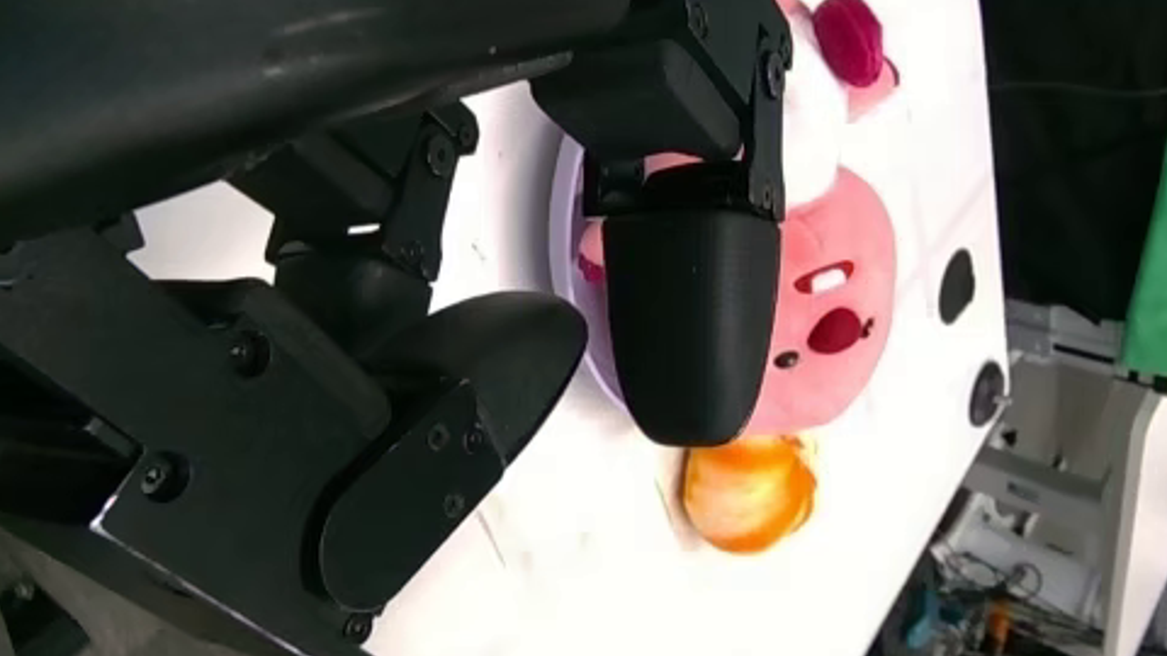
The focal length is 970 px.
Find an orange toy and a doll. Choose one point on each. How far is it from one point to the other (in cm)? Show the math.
Orange toy: at (745, 492), depth ≈ 47.8 cm
Doll: at (830, 283), depth ≈ 35.7 cm
Offset across the image ≈ 10.6 cm
Depth offset = 47.8 - 35.7 = 12.1 cm
Straight-line distance = √(offset across the image² + depth offset²) = √(10.6² + 12.1²) = 16.1 cm
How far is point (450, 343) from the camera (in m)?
0.117
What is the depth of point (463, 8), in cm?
7.2
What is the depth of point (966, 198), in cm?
71.1
